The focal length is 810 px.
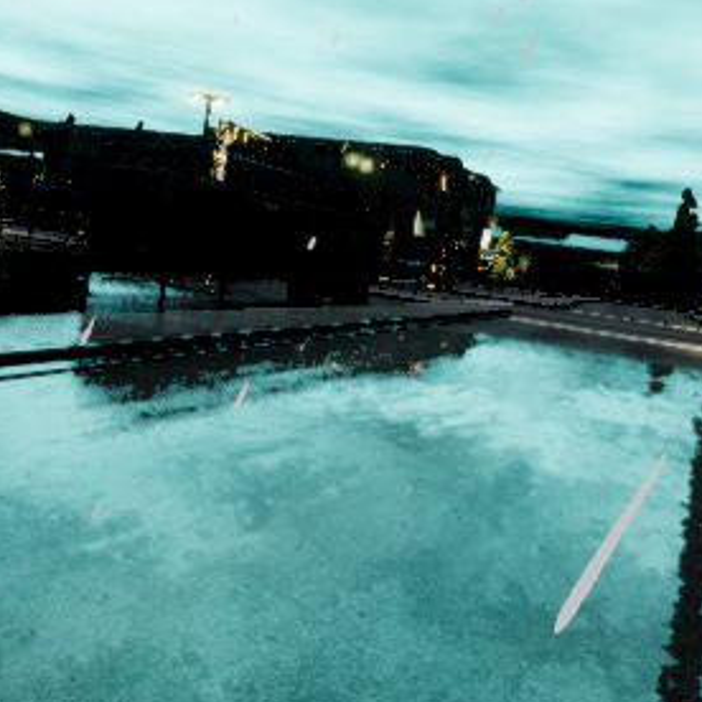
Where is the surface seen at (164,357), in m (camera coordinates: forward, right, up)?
(14.43, -3.30, -0.07)

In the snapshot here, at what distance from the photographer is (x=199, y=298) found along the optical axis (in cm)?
2972

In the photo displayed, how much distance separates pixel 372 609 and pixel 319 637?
1.99 feet

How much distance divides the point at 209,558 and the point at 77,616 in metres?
1.28

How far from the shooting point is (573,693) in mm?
5019

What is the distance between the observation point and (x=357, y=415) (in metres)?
12.1

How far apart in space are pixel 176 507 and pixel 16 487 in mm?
1370

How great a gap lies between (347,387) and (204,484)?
258 inches

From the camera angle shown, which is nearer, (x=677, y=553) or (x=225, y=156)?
(x=677, y=553)

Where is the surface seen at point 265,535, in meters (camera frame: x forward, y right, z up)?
(6.82, -0.70, -1.48)

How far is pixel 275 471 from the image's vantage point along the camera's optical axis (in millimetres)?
8653

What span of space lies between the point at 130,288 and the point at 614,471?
69.8ft

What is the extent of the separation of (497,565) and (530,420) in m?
6.99

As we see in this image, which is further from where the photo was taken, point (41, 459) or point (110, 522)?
point (41, 459)

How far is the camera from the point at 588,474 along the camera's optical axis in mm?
10490

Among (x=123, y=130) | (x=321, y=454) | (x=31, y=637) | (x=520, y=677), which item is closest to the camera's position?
(x=31, y=637)

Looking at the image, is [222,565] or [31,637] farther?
[222,565]

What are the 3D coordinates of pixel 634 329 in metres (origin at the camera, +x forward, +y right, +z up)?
(48.03, 16.72, 1.39)

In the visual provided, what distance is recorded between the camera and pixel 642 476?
1077cm

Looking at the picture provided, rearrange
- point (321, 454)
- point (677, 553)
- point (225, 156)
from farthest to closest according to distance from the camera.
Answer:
1. point (225, 156)
2. point (321, 454)
3. point (677, 553)

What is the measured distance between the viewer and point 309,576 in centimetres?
615

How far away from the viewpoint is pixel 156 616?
5208 millimetres

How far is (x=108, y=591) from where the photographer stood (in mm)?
5453
